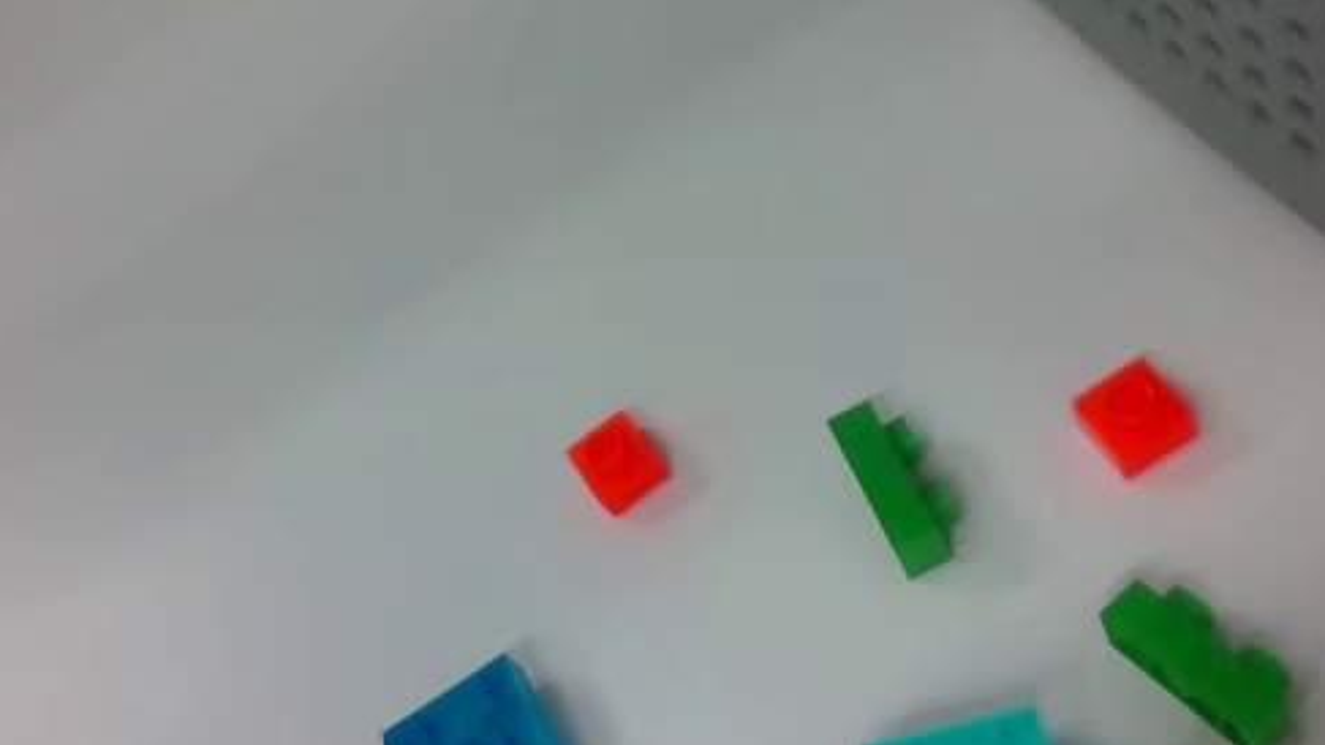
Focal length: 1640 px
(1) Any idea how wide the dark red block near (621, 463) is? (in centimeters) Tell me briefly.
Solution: Approximately 1.6 cm.
